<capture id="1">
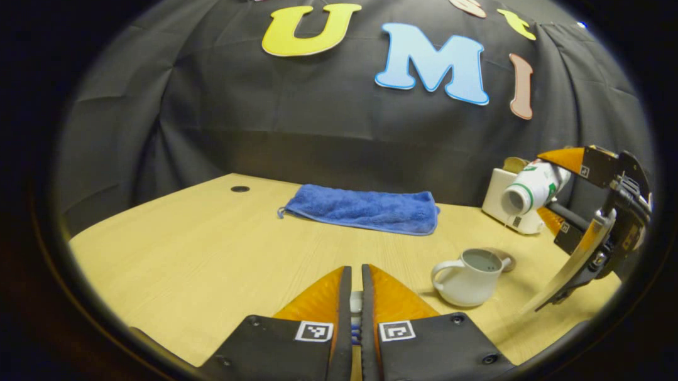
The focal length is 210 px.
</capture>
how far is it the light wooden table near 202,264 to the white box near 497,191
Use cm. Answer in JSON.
{"result_cm": 77.9}
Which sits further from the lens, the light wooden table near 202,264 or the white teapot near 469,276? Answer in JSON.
{"result": "light wooden table"}
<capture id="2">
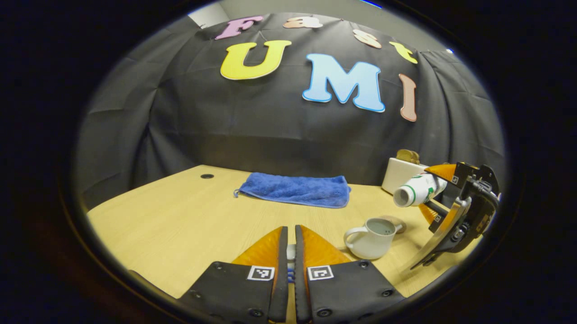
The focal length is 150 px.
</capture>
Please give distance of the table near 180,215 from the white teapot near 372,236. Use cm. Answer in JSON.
{"result_cm": 40.0}
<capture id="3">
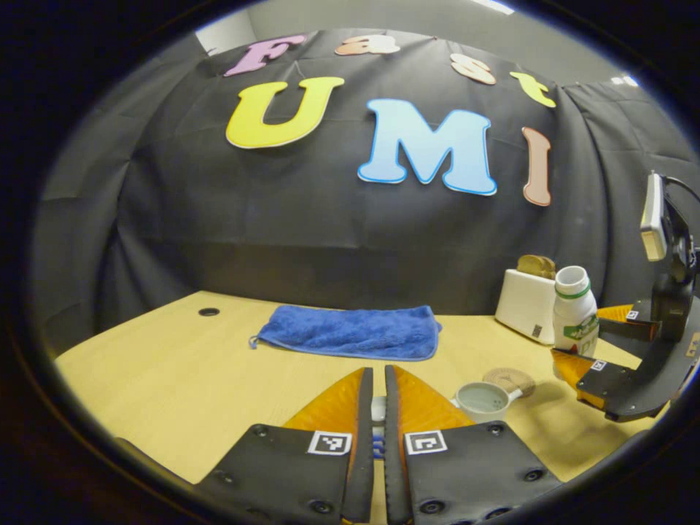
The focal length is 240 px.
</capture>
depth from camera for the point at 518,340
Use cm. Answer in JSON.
{"result_cm": 43.1}
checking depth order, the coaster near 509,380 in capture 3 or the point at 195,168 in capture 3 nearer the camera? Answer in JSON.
{"result": "coaster near 509,380 in capture 3"}
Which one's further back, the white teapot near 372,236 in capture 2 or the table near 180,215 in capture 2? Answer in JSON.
{"result": "table"}
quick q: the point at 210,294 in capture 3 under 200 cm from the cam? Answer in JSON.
{"result": true}
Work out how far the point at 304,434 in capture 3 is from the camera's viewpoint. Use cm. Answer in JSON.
{"result_cm": 6.2}
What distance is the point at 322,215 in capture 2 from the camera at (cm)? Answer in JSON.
{"result_cm": 35.3}
